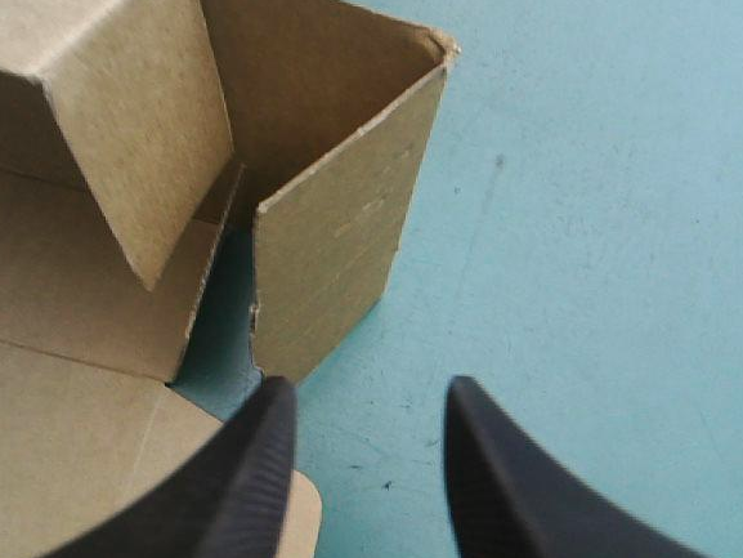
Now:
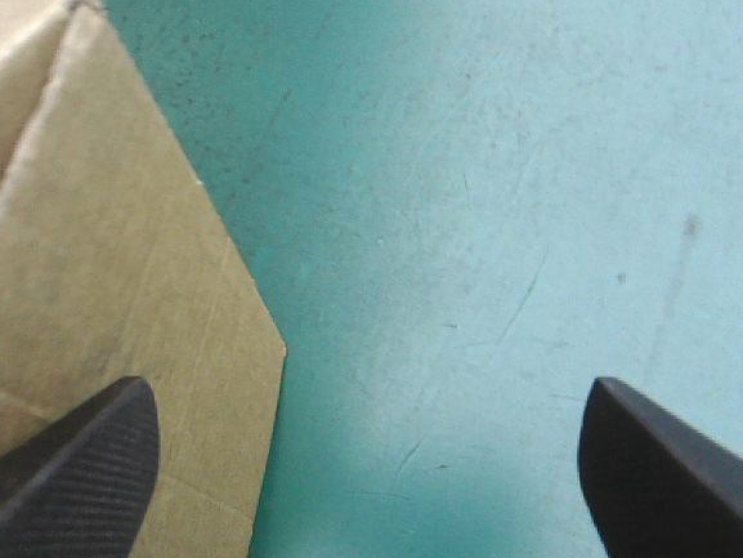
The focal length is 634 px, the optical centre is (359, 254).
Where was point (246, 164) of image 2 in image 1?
hidden
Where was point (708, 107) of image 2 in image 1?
[513, 90]
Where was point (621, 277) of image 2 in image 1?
[456, 190]
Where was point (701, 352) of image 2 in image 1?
[502, 235]
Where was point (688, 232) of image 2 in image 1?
[497, 165]
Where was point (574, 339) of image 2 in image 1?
[426, 226]
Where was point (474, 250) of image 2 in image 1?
hidden
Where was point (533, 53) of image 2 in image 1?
hidden
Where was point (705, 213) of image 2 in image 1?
[508, 154]
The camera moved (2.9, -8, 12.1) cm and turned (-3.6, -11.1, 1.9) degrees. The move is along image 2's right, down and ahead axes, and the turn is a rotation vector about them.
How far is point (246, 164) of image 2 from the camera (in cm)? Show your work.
Same point in image 1: hidden, so can't triangulate
Depth by eye ≈ 30.4 cm
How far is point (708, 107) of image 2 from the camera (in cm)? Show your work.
Same point in image 1: (513, 90)
Lens distortion: small
With the camera's turn undone = (513, 90) rotated by (3.6, 11.1, -1.9) degrees = (649, 26)
Shift in y = 26 − 107 = -81 px
Pixels from centre = 26 − 254 = -228 px
Depth = (focal length × move down − pixels from centre × move ahead) / shift = (634 × (-8) − (-228) × 12.1) / (-81) = (-5072 − (-2758.8)) / (-81) = -2313.2 / (-81) = 28.6 cm
